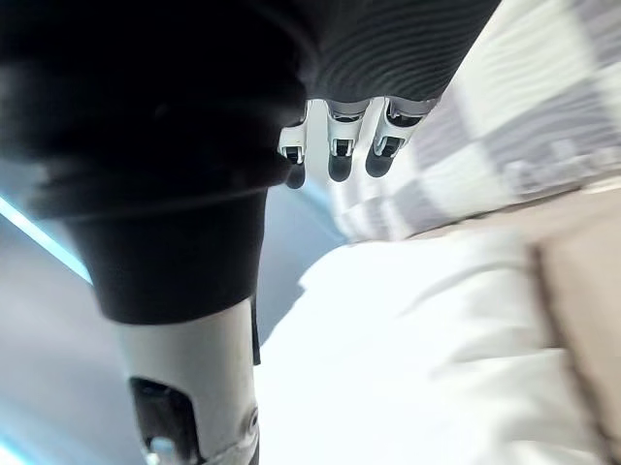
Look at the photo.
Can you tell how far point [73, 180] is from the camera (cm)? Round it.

Estimated at 4 centimeters.

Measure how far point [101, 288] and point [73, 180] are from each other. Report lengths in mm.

That's roughly 21 millimeters.

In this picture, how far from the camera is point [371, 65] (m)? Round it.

About 0.07 meters.

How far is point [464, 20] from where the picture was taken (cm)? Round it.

The depth is 6 centimeters.

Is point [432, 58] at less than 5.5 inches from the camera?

Yes

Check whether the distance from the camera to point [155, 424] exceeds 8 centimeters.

No

